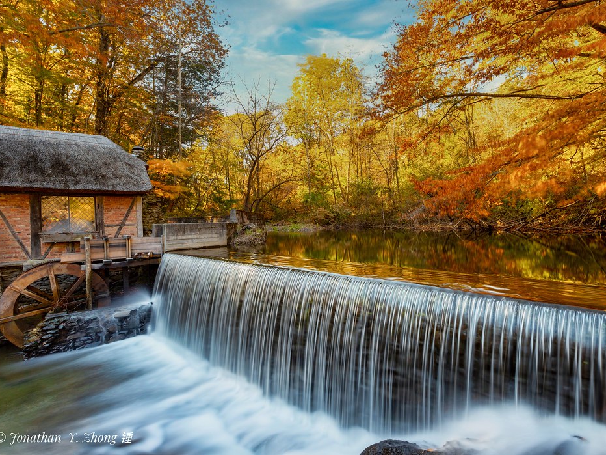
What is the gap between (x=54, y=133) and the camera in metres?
11.6

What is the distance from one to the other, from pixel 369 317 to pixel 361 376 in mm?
918

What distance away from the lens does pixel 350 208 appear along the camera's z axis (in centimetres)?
2918

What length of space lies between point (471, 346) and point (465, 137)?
2520 cm

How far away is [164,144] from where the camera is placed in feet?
67.4

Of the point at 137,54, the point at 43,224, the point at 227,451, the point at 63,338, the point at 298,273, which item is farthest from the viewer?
the point at 137,54

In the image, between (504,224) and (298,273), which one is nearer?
(298,273)

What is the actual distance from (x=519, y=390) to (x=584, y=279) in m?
4.89

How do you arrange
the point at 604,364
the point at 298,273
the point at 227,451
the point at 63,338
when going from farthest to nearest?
1. the point at 63,338
2. the point at 298,273
3. the point at 227,451
4. the point at 604,364

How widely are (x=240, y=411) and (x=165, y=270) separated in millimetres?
6036

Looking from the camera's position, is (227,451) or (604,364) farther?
(227,451)

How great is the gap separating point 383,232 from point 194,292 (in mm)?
17499

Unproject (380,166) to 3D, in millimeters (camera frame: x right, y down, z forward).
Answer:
(7201, -5602, 30419)

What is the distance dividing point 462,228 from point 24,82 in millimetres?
25156

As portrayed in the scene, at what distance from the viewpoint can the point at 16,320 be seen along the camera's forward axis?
935cm

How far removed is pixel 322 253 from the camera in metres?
12.9

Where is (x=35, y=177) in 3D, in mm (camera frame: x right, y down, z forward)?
(-8274, -1549, 10141)

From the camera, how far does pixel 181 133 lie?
62.4 feet

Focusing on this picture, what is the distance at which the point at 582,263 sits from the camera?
9.25m

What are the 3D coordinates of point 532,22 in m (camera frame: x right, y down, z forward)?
(4.82, -4.31, 6.91)

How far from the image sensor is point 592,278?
730cm

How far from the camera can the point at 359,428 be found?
201 inches

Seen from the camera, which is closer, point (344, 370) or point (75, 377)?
point (344, 370)
